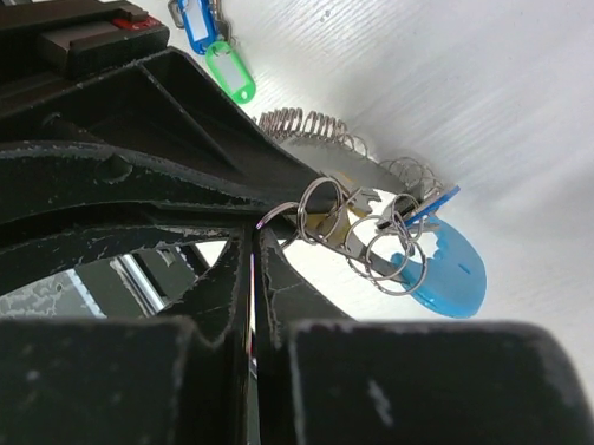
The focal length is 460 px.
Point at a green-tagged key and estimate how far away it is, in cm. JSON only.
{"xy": [227, 66], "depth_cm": 33.1}
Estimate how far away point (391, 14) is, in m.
0.286
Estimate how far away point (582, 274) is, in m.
0.276
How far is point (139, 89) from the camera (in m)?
0.144
